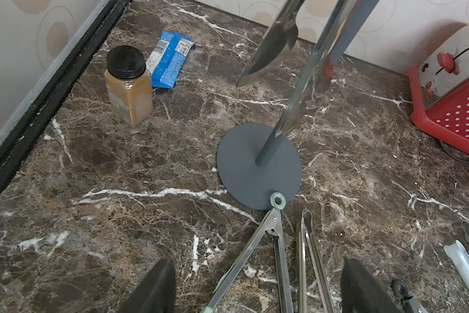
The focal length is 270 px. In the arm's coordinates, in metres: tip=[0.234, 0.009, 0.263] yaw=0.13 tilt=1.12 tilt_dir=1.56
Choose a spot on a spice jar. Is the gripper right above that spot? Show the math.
Spice jar: pixel (127, 75)
Going straight down, the gripper lands at: (190, 310)
Offset right in the image ≈ -0.115 m
Offset up in the image ≈ 0.211 m
Image right, in the arm's axes = (cos(yaw), sin(yaw)) = (cos(0.13), sin(0.13)) = (0.992, 0.130)
Image up, in the arm's axes = (-sin(yaw), cos(yaw)) = (-0.130, 0.992)
Move = offset right · image right + offset up · image up = -0.115 · (0.992, 0.130) + 0.211 · (-0.130, 0.992) = (-0.142, 0.194) m
Goal = tip + move = (0.234, 0.009) + (-0.142, 0.194) = (0.092, 0.203) m
Distance to move = √((-0.142)² + 0.194²) = 0.240 m
Lined up (within 0.02 m)? 0.240 ≥ 0.02, so no
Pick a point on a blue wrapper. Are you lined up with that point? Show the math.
Blue wrapper: pixel (167, 58)
Going straight down, the gripper lands at: (190, 310)
Offset right in the image ≈ -0.092 m
Offset up in the image ≈ 0.336 m
Image right, in the arm's axes = (cos(yaw), sin(yaw)) = (cos(0.13), sin(0.13)) = (0.992, 0.130)
Image up, in the arm's axes = (-sin(yaw), cos(yaw)) = (-0.130, 0.992)
Move = offset right · image right + offset up · image up = -0.092 · (0.992, 0.130) + 0.336 · (-0.130, 0.992) = (-0.135, 0.321) m
Goal = tip + move = (0.234, 0.009) + (-0.135, 0.321) = (0.099, 0.330) m
Distance to move = √((-0.135)² + 0.321²) = 0.348 m
Lined up (within 0.02 m)? 0.348 ≥ 0.02, so no
